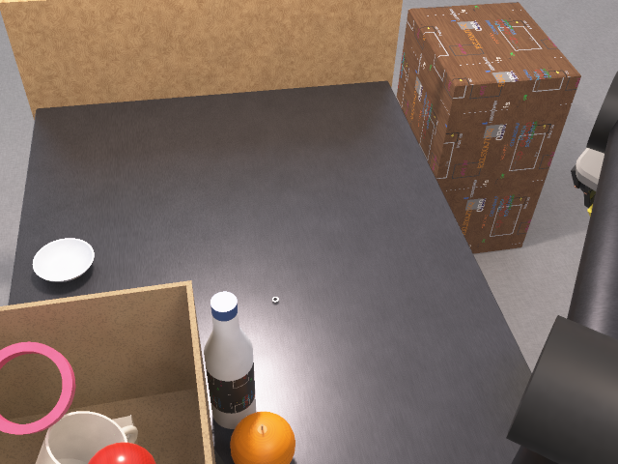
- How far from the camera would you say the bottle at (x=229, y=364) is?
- 82.9 centimeters
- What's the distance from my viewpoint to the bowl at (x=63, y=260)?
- 113.3 centimeters
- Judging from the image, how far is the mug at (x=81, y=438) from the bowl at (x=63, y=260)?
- 39.6 centimeters
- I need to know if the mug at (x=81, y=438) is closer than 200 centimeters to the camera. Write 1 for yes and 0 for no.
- 1
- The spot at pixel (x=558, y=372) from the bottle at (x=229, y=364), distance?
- 52.2 centimeters
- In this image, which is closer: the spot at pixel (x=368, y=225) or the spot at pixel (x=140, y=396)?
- The spot at pixel (x=140, y=396)
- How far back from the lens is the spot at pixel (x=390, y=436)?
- 92.6 centimeters
